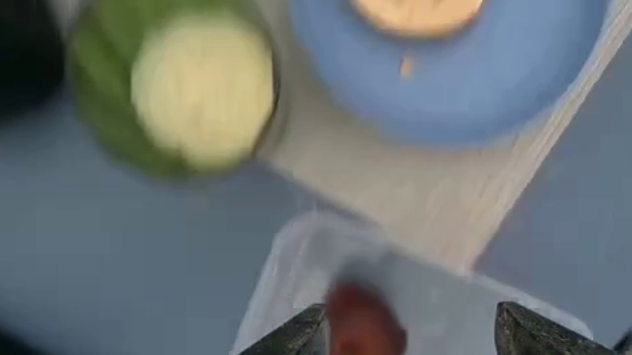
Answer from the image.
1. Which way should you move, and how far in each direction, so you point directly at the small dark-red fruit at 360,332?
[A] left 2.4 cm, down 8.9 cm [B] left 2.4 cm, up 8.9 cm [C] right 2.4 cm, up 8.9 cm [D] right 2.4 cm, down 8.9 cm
[A]
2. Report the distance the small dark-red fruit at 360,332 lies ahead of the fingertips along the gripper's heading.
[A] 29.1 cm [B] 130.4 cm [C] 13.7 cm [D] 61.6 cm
[C]
